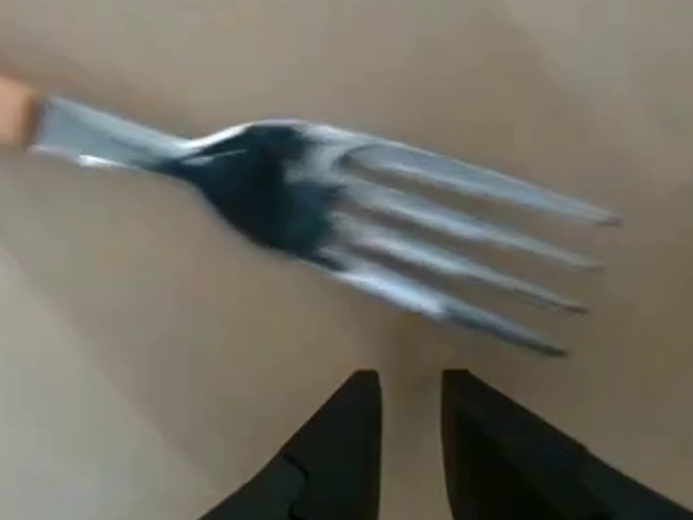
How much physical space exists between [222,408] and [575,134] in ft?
0.266

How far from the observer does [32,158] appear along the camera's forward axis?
120 mm

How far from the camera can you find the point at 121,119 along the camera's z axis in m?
0.115

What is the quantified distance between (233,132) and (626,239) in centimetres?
7.0

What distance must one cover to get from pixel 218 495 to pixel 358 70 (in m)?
0.085

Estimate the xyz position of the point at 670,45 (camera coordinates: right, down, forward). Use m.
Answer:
(0.052, -0.035, 0.101)

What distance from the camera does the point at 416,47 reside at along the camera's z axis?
10.7cm

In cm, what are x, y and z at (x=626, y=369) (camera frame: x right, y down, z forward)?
(4.9, 1.9, 10.9)

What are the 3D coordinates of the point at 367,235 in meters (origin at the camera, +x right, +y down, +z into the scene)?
(0.004, -0.004, 0.112)

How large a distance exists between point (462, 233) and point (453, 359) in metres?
0.023

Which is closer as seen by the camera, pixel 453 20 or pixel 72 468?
pixel 453 20

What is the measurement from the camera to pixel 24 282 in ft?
0.405

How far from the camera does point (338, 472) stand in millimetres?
66

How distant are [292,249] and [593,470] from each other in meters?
0.064

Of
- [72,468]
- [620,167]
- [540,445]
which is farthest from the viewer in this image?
[72,468]

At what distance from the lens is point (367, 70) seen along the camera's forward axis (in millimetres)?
109

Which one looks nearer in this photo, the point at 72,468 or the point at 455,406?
the point at 455,406

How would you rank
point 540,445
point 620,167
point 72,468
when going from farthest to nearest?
point 72,468 → point 620,167 → point 540,445

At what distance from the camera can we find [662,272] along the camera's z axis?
106mm

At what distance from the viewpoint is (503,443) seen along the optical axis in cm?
7.3

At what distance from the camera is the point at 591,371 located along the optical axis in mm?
110

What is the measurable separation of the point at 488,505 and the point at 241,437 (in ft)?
0.192
